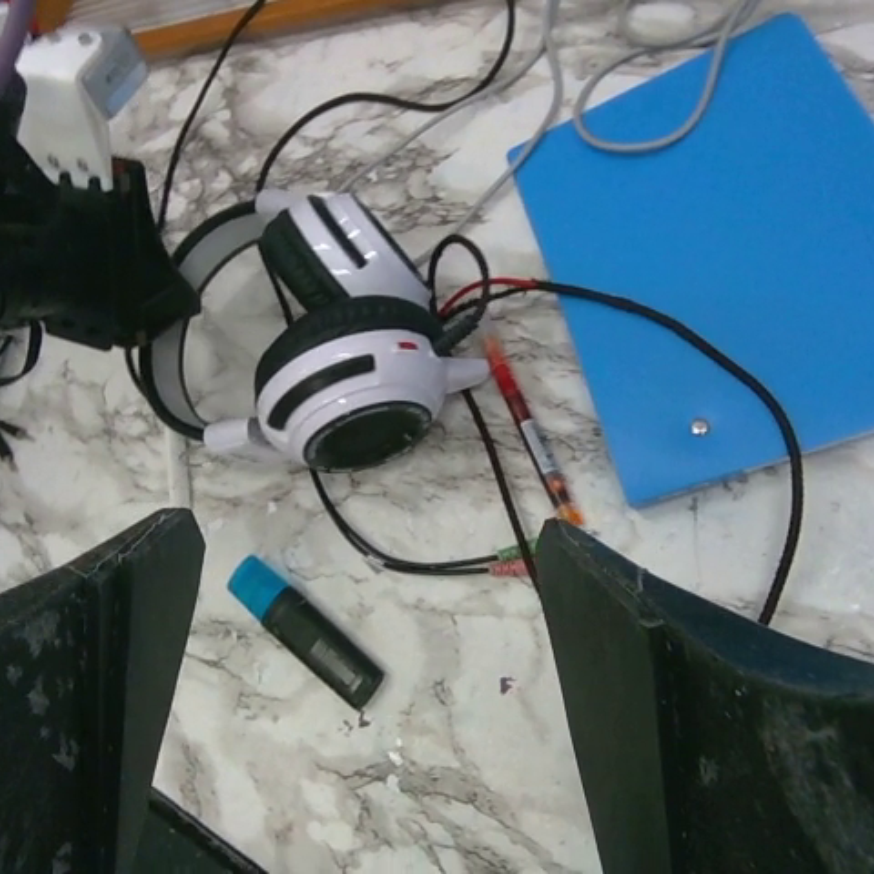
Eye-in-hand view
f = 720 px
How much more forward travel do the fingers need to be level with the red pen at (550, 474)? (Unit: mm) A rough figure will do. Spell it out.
one hundred thirty-four millimetres

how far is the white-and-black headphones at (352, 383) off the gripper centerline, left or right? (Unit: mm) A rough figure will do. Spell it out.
left eight millimetres

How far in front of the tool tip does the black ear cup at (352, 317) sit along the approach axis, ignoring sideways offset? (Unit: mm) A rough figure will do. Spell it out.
one hundred seventy-two millimetres

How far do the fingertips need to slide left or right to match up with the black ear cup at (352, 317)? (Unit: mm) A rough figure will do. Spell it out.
left eight millimetres

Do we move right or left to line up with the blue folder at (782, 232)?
right

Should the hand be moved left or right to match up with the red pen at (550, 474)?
right

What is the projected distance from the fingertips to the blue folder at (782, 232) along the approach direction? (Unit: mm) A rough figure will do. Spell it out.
two hundred four millimetres

